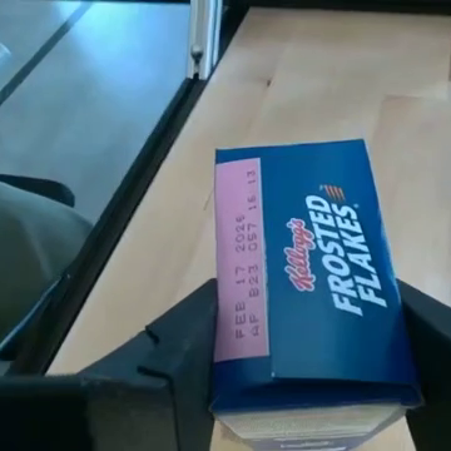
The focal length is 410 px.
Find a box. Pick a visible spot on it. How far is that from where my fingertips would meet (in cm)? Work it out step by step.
Where the fingertips would meet: pixel (307, 294), depth ≈ 10.9 cm
Box: pixel (315, 375), depth ≈ 7.8 cm
Forward = object depth - fingertip depth = 7.8 - 10.9 = -3.1 cm
Right of the fingertips ≈ -0.2 cm
Down from the fingertips ≈ 1.0 cm
Distance = sqrt(forward^2 + right^2 + down^2) = sqrt((-3.1)^2 + (-0.2)^2 + 1.0^2) = 3.3 cm
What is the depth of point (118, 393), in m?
0.044
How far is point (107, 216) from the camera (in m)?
0.267
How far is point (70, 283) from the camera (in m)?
0.241
